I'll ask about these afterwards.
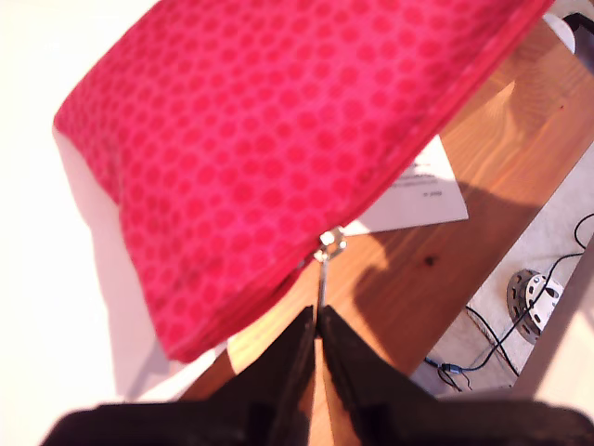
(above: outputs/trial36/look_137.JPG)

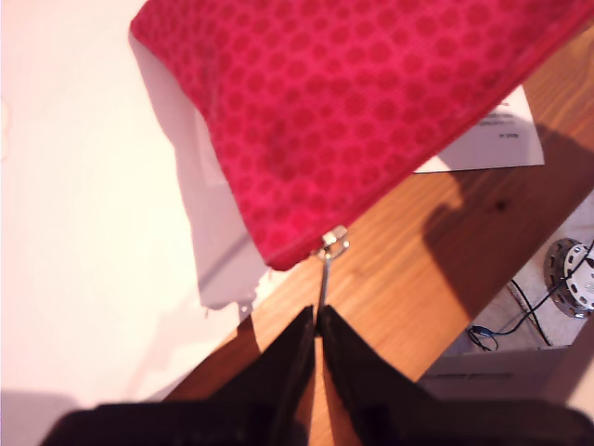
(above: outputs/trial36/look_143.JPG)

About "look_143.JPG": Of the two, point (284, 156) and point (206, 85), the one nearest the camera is point (284, 156).
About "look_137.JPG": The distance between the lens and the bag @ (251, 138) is 13.7 cm.
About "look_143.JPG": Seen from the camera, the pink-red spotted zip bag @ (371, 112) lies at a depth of 12.5 cm.
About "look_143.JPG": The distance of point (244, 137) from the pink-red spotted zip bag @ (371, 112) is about 4.3 cm.
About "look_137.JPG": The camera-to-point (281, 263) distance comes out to 12.3 cm.
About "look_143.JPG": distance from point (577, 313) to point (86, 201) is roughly 165.5 cm
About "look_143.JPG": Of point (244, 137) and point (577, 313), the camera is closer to point (244, 137).
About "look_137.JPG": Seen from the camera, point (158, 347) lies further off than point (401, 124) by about 6.2 cm.
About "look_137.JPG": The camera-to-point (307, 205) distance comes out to 12.4 cm.
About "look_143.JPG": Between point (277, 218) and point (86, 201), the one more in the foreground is point (277, 218).
